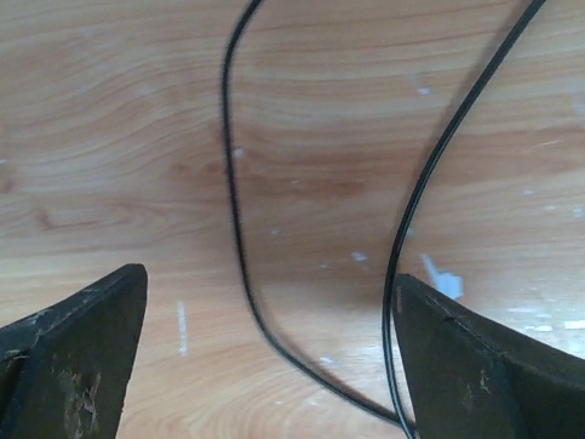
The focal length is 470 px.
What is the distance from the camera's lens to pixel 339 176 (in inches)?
5.86

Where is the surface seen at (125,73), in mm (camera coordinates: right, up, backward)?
(-55, 48, -153)

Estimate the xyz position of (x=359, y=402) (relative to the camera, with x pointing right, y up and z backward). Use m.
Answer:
(0.023, -0.064, -0.167)

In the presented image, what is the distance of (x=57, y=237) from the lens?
0.174m

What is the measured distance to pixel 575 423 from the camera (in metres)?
0.061

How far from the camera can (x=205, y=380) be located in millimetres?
177

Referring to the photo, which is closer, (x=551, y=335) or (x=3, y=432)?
(x=3, y=432)

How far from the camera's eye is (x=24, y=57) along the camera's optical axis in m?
0.158

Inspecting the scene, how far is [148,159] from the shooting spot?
15.9 cm

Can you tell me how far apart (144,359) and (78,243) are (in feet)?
0.169

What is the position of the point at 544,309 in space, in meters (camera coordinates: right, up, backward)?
(0.077, -0.028, -0.148)

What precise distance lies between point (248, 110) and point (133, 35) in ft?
0.147

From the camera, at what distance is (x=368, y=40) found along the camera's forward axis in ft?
0.451

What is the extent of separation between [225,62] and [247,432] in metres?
0.135

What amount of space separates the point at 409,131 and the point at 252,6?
6.0cm

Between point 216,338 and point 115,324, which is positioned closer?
point 115,324

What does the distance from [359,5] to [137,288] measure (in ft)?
0.343

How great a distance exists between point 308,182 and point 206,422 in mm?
104

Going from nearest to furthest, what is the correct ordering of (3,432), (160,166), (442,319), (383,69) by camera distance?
(3,432), (442,319), (383,69), (160,166)

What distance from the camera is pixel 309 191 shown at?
15.2cm

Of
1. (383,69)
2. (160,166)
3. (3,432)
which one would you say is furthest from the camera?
(160,166)

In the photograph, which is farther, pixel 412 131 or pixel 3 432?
pixel 412 131

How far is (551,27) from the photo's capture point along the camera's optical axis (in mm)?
129
